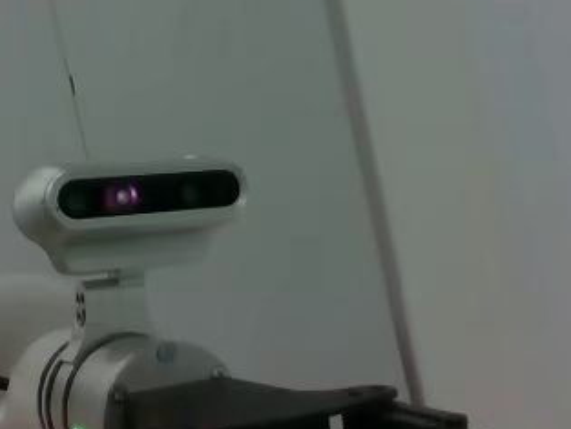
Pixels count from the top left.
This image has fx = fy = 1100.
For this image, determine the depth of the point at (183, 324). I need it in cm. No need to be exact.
Roughly 160cm.
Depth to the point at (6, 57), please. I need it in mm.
Roughly 1501mm.
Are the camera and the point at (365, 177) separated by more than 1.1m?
Yes.
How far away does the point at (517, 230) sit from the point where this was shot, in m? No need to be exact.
Roughly 1.13m.
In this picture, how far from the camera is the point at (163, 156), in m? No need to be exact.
Roughly 1.56m.
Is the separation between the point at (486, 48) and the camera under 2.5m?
Yes.
